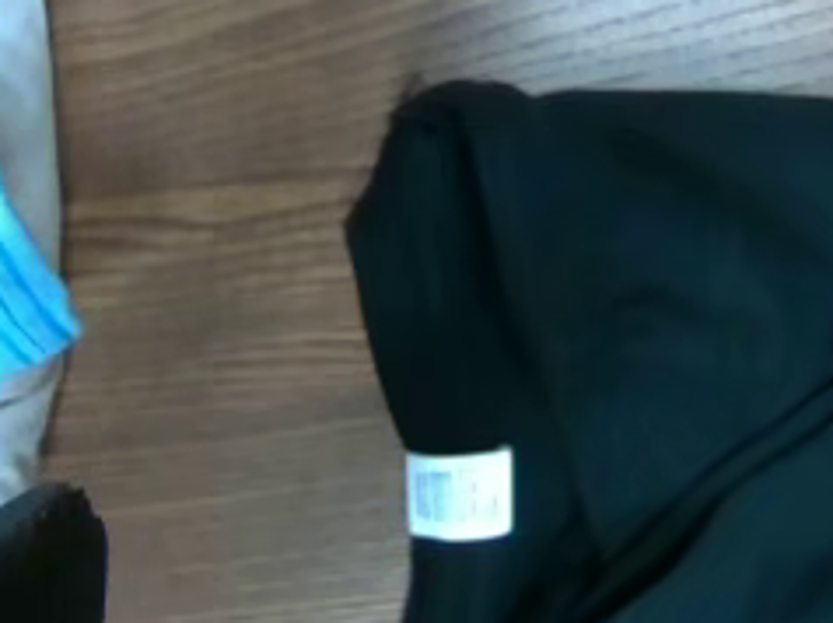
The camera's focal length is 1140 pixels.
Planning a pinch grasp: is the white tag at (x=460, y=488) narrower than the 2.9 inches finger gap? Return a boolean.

True

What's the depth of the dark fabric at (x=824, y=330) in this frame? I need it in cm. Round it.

Around 34 centimetres

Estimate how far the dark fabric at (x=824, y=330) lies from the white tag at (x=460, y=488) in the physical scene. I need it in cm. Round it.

Around 12 centimetres

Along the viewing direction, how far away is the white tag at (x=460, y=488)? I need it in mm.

Around 342 millimetres

